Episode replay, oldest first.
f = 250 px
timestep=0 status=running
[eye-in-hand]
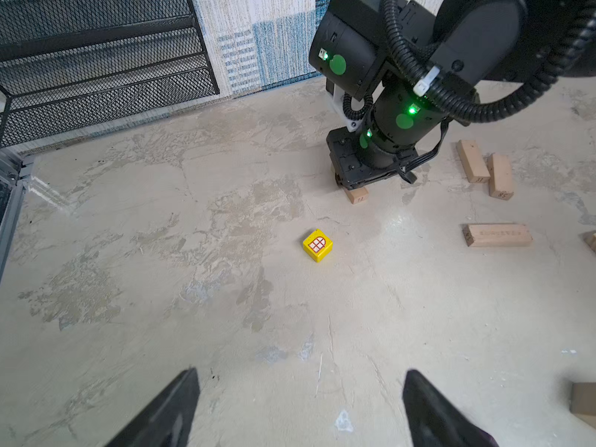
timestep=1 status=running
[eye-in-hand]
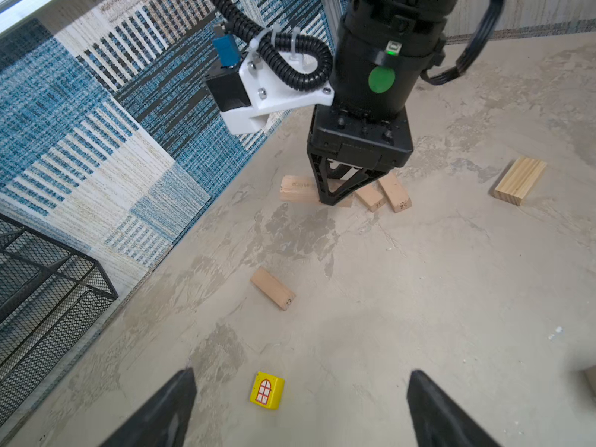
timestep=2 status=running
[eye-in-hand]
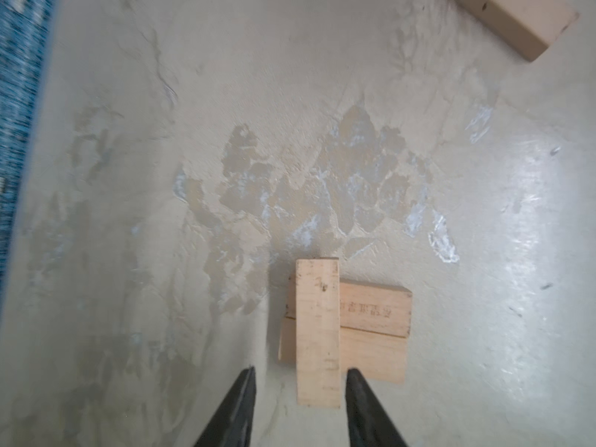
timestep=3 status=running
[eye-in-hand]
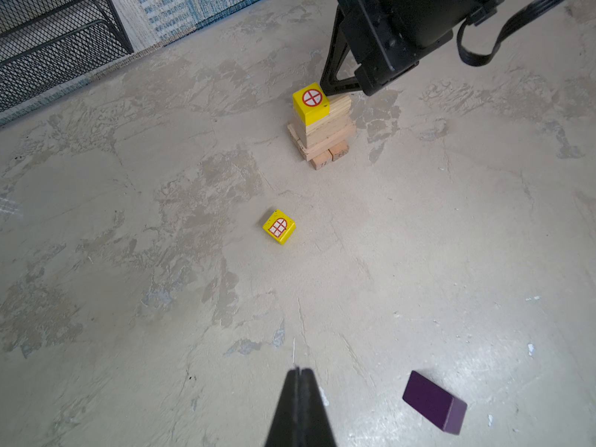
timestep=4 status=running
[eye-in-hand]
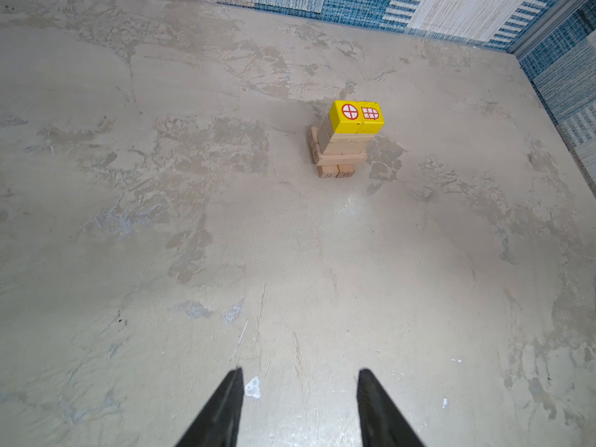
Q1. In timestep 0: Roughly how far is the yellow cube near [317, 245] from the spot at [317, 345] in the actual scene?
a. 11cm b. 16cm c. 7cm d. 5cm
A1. a

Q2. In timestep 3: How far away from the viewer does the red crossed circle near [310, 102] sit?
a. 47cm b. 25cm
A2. b

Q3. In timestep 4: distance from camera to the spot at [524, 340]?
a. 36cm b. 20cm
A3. a

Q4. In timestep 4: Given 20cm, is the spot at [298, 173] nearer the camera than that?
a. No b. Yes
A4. a

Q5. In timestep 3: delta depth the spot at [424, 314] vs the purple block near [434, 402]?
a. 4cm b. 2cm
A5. a

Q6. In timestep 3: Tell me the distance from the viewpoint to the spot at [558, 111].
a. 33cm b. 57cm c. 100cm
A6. a

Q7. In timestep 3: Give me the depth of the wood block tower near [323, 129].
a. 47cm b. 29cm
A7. b

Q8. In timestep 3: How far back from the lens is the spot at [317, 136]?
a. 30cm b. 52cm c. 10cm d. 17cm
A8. a

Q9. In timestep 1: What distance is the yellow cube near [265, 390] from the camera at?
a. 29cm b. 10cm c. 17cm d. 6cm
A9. a

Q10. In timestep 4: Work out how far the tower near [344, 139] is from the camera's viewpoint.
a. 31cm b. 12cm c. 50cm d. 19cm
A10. a

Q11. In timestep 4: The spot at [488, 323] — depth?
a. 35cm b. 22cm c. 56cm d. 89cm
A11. a

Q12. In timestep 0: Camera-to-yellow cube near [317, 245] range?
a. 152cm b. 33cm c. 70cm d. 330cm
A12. b

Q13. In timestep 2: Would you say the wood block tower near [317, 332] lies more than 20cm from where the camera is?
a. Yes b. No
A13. b

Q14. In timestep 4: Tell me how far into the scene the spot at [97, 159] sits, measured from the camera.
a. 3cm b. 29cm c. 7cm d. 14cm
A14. b

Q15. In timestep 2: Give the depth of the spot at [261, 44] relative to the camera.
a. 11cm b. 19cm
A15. b

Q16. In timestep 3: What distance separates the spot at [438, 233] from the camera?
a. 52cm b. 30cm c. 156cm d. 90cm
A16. b

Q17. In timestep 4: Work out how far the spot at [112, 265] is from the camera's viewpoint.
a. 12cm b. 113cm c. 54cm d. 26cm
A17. d

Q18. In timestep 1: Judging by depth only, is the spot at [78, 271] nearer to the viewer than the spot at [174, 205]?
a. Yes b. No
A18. a

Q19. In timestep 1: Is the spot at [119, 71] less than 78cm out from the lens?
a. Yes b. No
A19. a

